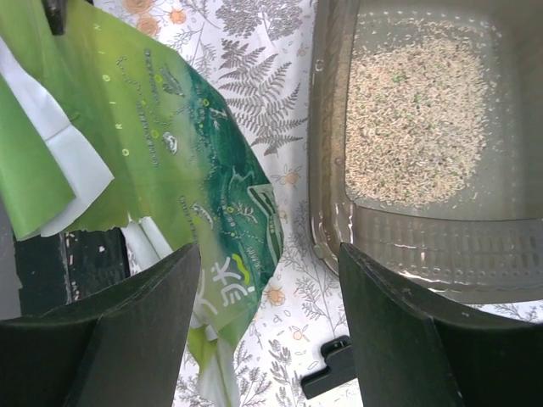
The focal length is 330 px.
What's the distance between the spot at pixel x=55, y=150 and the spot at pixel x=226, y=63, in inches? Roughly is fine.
Around 13 inches.
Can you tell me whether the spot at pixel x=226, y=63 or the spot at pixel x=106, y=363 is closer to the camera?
The spot at pixel x=106, y=363.
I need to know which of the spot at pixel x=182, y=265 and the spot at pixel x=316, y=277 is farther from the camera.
The spot at pixel x=316, y=277.
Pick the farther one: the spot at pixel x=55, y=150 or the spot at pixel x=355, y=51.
The spot at pixel x=355, y=51.
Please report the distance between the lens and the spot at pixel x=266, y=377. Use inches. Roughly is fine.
Around 14 inches.
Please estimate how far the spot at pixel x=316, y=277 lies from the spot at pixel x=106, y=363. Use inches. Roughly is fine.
Around 12 inches.
